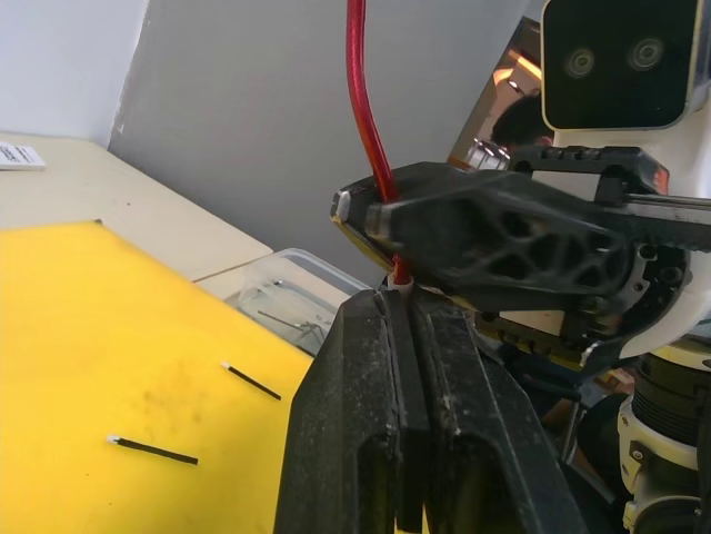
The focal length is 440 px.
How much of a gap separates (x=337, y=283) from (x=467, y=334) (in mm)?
488

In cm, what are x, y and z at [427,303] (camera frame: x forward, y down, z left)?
(7.8, 0.7, -1.3)

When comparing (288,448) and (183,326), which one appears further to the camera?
(183,326)

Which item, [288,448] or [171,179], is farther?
[171,179]

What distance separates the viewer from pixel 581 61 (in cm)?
13.0

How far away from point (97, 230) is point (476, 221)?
18.46 inches

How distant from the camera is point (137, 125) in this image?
0.765 m

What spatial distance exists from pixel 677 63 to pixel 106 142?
848 mm

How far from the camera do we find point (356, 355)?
2.56 inches

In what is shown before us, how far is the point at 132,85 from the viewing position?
751 mm

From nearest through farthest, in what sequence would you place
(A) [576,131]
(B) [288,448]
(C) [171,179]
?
(B) [288,448] → (A) [576,131] → (C) [171,179]

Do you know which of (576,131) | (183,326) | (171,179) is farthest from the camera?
(171,179)

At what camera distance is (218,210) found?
2.495ft

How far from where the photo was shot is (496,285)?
0.288ft

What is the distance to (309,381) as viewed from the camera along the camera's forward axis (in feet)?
0.216

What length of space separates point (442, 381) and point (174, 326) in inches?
13.67

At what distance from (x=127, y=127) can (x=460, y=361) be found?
33.80 inches

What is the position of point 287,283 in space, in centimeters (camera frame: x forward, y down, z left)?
(54.0, 2.5, 8.3)

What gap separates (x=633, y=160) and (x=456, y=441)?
9.2 cm

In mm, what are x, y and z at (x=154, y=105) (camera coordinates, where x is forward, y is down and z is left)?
(749, -270, 344)

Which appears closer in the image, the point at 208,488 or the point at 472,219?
the point at 472,219

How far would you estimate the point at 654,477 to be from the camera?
0.228 meters

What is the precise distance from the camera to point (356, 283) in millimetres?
557
